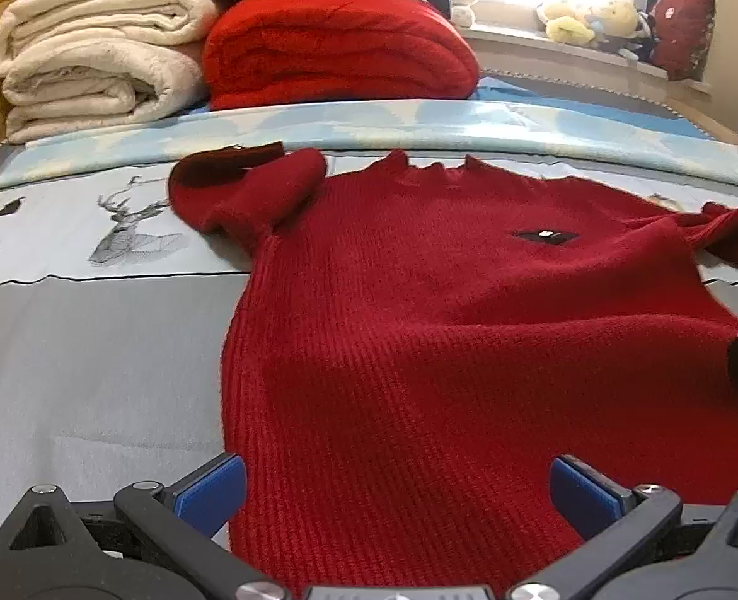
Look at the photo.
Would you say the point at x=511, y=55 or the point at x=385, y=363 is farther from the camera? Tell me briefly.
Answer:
That would be the point at x=511, y=55.
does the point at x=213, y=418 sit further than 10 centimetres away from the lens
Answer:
Yes.
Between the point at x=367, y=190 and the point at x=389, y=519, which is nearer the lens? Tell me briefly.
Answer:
The point at x=389, y=519 is closer.
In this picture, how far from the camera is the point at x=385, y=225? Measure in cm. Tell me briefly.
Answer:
It's roughly 49.3 centimetres from the lens.
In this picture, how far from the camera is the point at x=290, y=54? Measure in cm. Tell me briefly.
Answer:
Around 85.5 centimetres.
